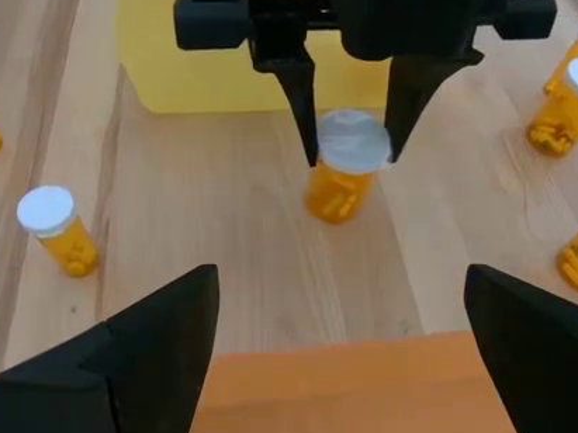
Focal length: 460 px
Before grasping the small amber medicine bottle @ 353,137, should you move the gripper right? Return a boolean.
True

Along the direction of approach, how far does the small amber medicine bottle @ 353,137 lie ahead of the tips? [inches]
That'd be 6.4 in.

